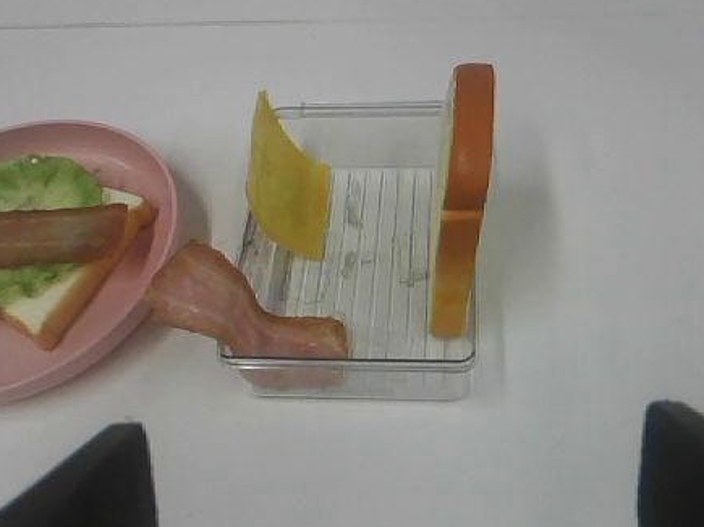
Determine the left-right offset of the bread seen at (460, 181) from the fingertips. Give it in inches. Something like 1.6 in to the right.
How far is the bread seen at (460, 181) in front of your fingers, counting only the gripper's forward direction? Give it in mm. 255 mm.
